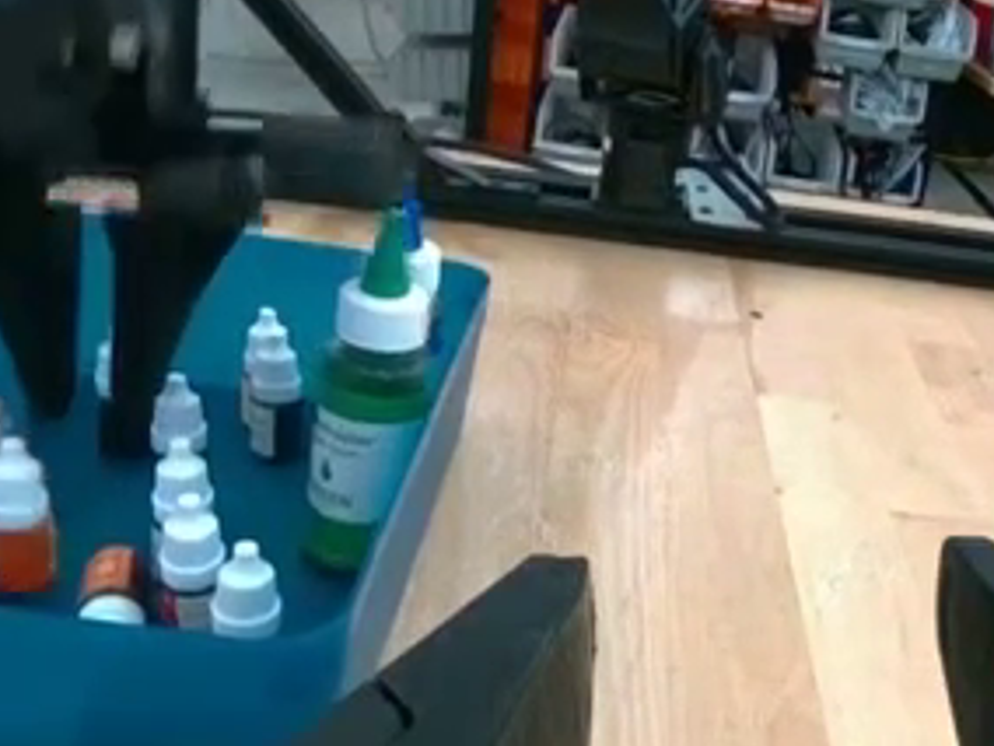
camera to the taller green bottle located at (x=379, y=394) distance pls
No need to be exact. Tell me briefly. That's 0.35m.
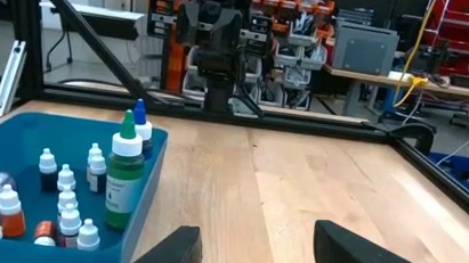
camera to the taller green bottle located at (x=126, y=162) distance pls
No need to be exact. Tell me briefly. That's 0.34m.
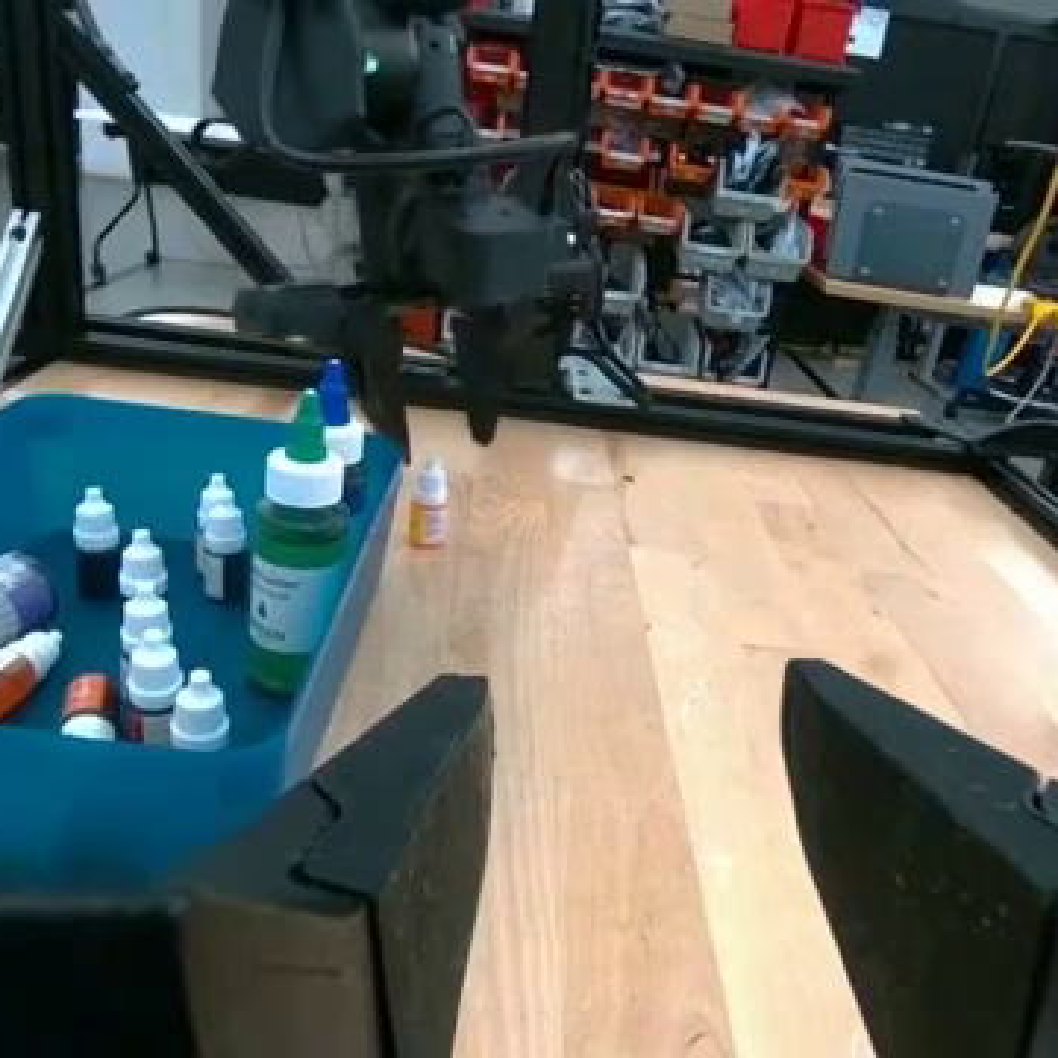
camera to the small white-capped bottle located at (x=201, y=721) distance pls
No need to be exact. Tell me briefly. That's 0.29m.
